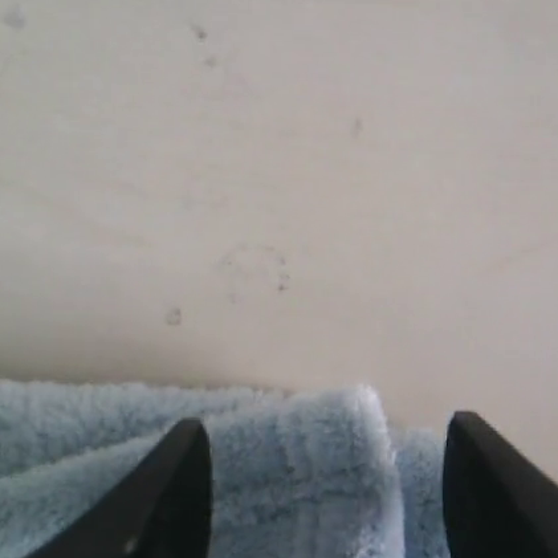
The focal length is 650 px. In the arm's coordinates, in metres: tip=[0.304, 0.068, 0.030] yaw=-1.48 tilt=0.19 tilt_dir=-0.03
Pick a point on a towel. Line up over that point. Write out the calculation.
Towel: at (301, 516)
Spot straight below the gripper: (320, 425)
Offset right in the image ≈ -0.004 m
Offset up in the image ≈ -0.019 m
Image right, in the arm's axes = (cos(yaw), sin(yaw)) = (cos(-1.48), sin(-1.48)) = (0.091, -0.996)
Image up, in the arm's axes = (-sin(yaw), cos(yaw)) = (0.996, 0.091)
Move = offset right × image right + offset up × image up = -0.004 × (0.091, -0.996) + (-0.019) × (0.996, 0.091) = (-0.019, 0.002) m
Target = tip + move = (0.304, 0.068) + (-0.019, 0.002) = (0.285, 0.070) m
Distance to move = √((-0.019)² + 0.002²) = 0.019 m
Lined up to begin with (within 0.02 m)? 0.019 < 0.02, so yes
